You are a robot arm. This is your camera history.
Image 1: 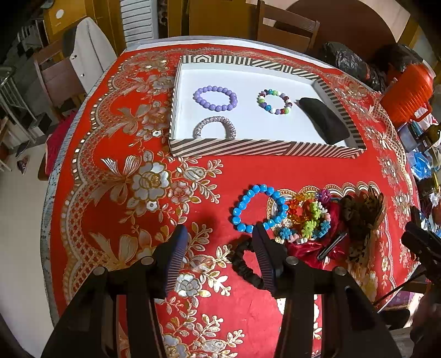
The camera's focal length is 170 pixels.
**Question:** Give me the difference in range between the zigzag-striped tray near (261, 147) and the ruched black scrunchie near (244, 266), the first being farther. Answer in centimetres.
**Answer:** The zigzag-striped tray near (261, 147) is farther by 4.4 cm.

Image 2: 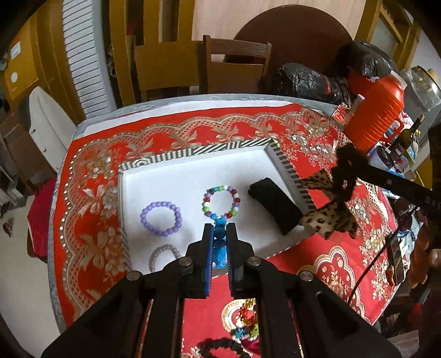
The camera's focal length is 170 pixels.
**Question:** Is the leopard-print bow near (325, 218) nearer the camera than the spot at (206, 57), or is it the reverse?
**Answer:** The nearer one is the leopard-print bow near (325, 218).

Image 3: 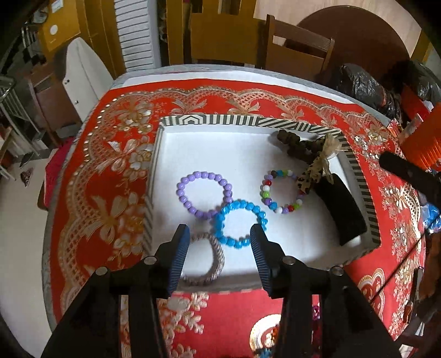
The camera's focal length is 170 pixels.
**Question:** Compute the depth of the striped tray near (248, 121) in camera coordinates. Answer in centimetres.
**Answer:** Looks like 24.9 cm.

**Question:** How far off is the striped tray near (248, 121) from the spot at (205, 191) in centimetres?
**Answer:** Approximately 12.7 cm.

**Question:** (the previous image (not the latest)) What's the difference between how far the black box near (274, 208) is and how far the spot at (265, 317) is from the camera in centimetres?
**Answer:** Something like 24.0 cm.

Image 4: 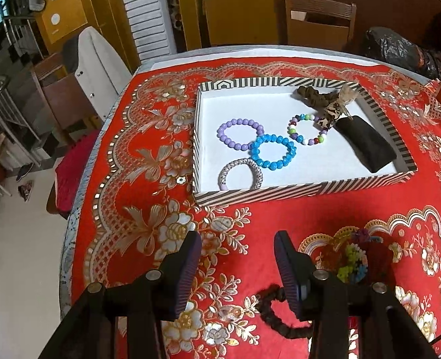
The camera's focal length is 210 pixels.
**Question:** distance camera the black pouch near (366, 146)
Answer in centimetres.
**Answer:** The depth is 24.9 cm.

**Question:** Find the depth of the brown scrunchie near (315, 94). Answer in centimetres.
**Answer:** Maybe 32.4 cm.

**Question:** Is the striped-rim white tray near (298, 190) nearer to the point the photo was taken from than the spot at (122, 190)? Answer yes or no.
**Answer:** yes

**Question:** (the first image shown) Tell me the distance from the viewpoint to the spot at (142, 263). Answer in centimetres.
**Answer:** Its depth is about 7.3 cm.

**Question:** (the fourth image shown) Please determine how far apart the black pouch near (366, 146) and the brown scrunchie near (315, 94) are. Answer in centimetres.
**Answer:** Close to 13.8 cm.

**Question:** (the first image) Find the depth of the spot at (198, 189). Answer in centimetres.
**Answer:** I'd say 19.5 cm.

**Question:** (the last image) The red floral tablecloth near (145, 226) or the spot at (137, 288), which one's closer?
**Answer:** Pretty sure it's the spot at (137, 288).

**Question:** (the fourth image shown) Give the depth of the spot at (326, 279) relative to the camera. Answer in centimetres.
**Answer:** The camera is 6.8 cm from the spot at (326, 279).

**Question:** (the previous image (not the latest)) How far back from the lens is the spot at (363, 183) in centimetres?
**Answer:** The camera is 21.7 cm from the spot at (363, 183).

